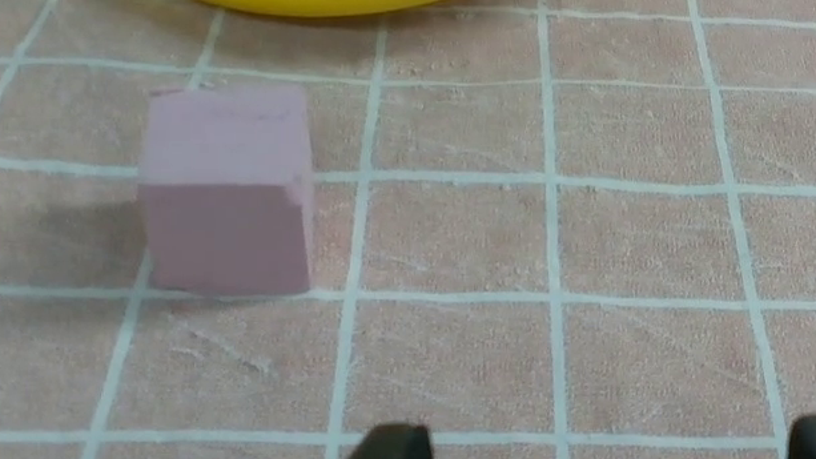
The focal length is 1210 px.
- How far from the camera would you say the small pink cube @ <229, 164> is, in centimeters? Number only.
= 26.3
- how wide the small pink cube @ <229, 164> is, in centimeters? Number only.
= 3.6
